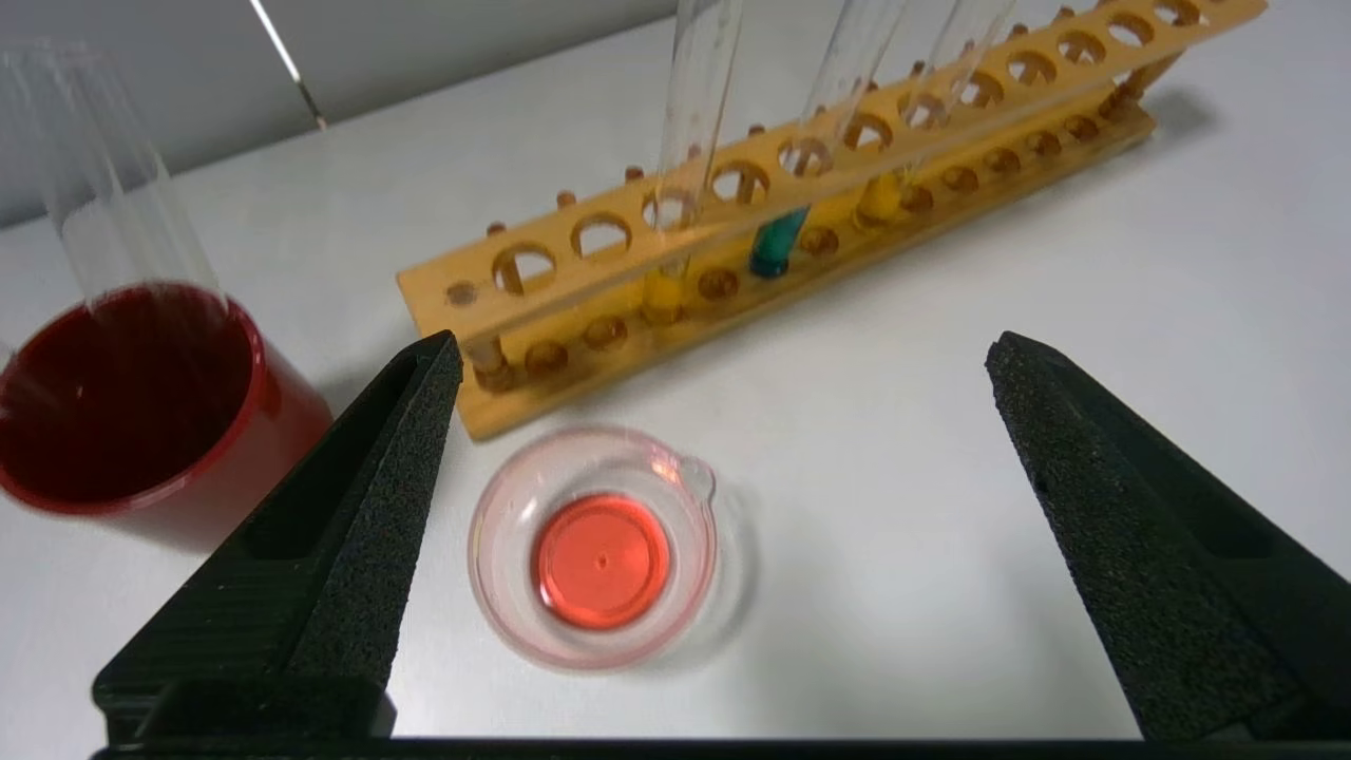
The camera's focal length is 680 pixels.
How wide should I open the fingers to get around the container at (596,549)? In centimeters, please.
~10.2 centimeters
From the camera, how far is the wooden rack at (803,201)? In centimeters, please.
~26.9 centimeters
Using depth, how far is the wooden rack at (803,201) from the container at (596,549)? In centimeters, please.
~16.5 centimeters
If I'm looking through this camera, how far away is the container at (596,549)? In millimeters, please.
~285 millimeters
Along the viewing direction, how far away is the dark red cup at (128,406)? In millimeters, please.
~248 millimeters
